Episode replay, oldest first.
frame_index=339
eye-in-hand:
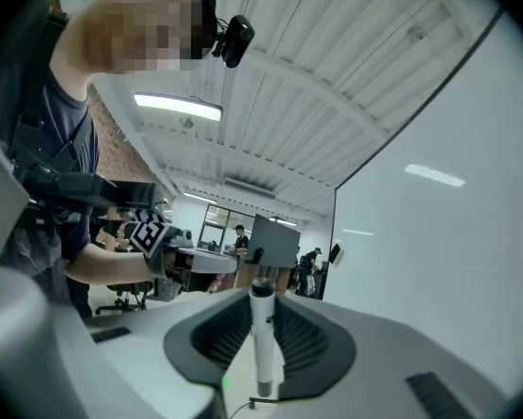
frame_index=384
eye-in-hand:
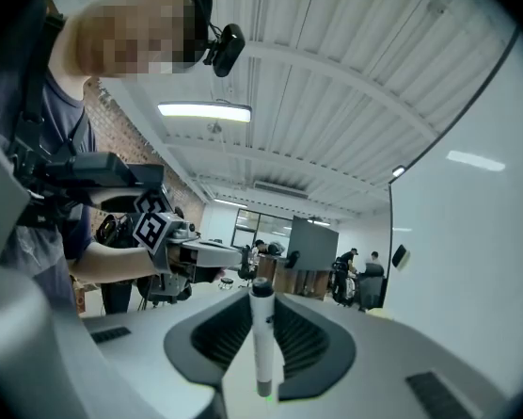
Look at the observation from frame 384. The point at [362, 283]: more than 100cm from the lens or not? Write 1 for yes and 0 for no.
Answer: 1
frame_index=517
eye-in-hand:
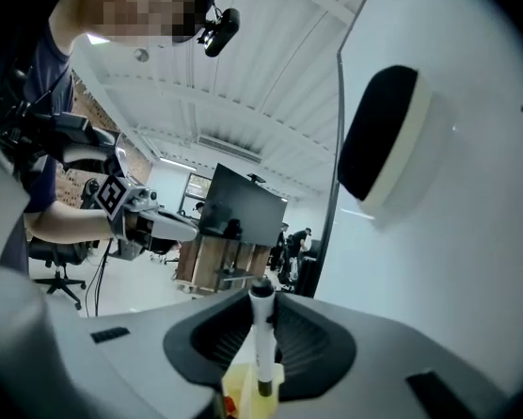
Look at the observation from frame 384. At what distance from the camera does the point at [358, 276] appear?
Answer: Maybe 148.1cm.
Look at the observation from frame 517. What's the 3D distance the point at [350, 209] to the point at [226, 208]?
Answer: It's about 138.3cm.
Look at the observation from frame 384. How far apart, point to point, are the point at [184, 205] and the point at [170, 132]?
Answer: About 211.5cm, straight-line.
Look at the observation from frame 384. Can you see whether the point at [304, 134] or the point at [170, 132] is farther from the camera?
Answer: The point at [170, 132] is farther.
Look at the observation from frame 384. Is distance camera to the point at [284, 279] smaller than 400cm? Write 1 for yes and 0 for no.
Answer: 1
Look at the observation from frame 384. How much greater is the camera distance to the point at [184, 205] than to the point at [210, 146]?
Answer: Close to 137.4cm.
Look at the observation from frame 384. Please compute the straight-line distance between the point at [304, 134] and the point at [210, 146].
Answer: Roughly 170.6cm in a straight line.
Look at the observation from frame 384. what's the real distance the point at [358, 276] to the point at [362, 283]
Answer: 10.2cm or so.
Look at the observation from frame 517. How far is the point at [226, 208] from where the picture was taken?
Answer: I'd say 143.7cm.
